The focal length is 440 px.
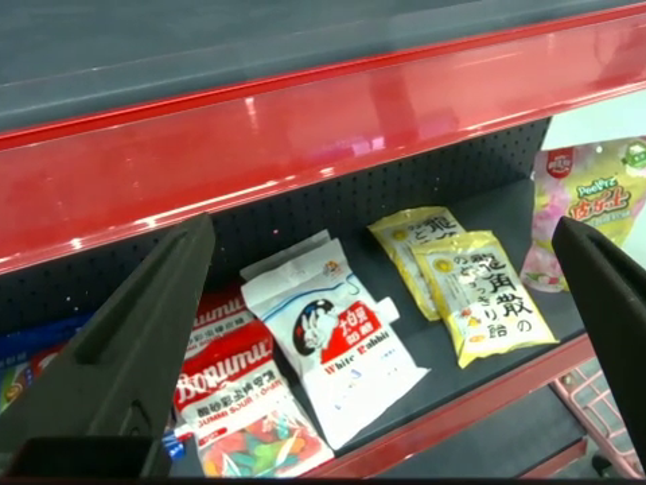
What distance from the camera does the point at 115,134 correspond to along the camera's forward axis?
146mm

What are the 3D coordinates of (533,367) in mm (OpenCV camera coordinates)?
(266, 157, 532)

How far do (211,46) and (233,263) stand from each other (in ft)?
1.494

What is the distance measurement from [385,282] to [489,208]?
0.756ft

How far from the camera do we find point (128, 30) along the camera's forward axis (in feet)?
0.643

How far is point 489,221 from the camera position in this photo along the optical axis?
68.0 centimetres

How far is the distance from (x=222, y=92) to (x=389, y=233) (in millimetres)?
531

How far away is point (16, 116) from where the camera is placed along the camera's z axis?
0.145m

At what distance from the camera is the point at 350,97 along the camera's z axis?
0.167 m

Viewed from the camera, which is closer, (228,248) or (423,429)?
(423,429)

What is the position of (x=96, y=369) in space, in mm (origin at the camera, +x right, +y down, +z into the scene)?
(-40, 23, 79)

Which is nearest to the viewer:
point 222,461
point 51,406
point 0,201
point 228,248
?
point 51,406

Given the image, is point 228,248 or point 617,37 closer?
point 617,37

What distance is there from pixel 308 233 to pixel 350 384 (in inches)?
9.42

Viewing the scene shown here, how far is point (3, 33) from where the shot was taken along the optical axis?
0.661ft

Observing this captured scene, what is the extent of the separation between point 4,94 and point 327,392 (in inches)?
16.33

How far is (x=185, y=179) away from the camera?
157mm

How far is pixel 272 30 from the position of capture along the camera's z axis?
0.186 metres

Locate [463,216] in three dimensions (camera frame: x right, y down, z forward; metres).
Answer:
(0.225, -0.042, 0.689)

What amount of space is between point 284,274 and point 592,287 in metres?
0.473

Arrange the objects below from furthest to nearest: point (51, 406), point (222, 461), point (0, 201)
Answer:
1. point (222, 461)
2. point (0, 201)
3. point (51, 406)

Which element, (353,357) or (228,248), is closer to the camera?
(353,357)

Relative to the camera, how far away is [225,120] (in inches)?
6.13
